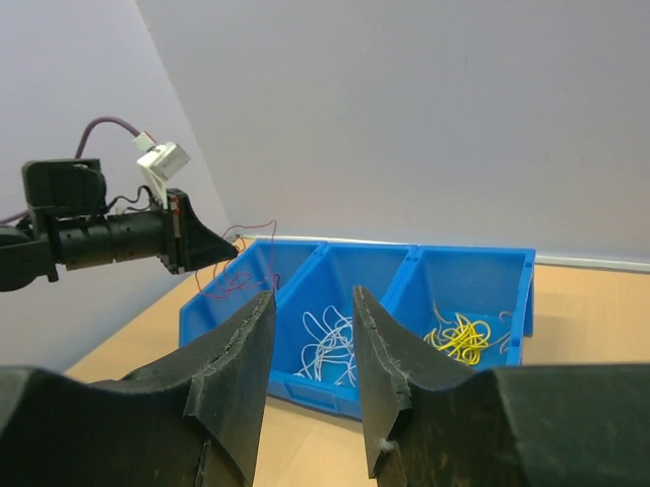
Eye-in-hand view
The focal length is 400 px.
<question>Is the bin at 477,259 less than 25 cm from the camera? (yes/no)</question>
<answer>No.</answer>
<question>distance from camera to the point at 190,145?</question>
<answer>96.2 cm.</answer>
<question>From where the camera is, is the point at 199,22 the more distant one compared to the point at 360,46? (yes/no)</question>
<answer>Yes.</answer>
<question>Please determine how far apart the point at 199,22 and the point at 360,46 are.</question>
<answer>35.5 cm.</answer>
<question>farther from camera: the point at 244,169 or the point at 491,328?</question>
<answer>The point at 244,169.</answer>
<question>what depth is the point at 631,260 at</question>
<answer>60.2 cm.</answer>
